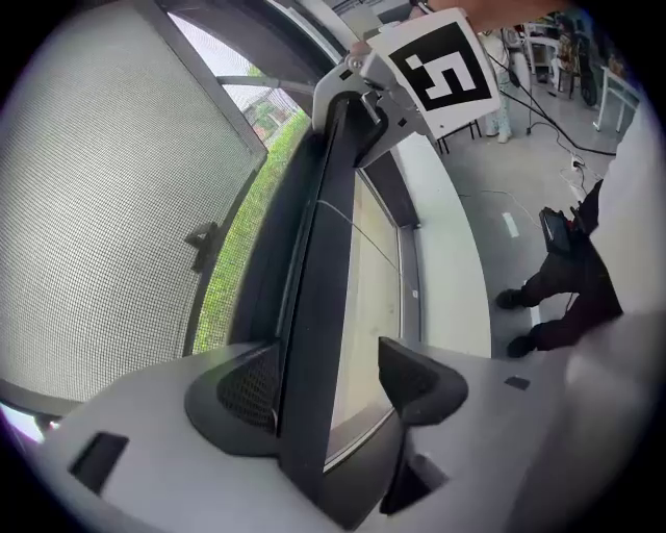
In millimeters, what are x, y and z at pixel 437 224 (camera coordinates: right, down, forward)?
(558, -216, 724)

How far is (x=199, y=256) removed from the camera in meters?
0.29

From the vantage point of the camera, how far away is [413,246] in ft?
2.45

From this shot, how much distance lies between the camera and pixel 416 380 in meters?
0.05

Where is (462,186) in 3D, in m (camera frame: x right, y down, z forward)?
(1.117, -0.670, 1.029)

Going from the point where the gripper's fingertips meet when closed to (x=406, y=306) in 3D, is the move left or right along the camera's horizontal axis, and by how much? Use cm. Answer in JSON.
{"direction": "right", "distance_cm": 32.8}

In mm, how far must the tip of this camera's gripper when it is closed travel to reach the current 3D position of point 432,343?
672

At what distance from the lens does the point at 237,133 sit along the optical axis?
370 mm

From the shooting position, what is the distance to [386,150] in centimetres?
16.1

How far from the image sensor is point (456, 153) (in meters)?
1.14

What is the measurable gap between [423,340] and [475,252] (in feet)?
1.54

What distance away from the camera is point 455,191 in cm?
71.7

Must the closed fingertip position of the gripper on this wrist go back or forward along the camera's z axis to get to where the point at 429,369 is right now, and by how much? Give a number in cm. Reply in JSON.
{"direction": "back", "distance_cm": 6.3}

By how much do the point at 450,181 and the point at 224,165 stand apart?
1116 mm

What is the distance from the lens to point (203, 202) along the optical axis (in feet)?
1.01

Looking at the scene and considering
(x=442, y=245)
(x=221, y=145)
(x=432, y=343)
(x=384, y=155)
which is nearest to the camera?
(x=221, y=145)

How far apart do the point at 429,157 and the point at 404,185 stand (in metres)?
0.68

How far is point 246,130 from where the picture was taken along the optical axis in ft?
1.22

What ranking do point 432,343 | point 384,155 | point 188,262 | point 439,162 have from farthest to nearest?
1. point 439,162
2. point 432,343
3. point 384,155
4. point 188,262

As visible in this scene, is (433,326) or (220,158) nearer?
(220,158)

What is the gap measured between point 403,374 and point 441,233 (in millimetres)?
853

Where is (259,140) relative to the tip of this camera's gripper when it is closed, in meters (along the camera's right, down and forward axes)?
(-0.243, -0.463, 0.296)

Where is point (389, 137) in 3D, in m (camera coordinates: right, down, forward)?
(0.066, -0.145, 0.144)

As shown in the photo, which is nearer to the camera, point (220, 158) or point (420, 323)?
point (220, 158)

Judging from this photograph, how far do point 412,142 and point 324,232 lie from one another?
150.6 cm

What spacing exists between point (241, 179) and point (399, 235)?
74.9 centimetres

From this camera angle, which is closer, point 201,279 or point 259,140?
point 201,279
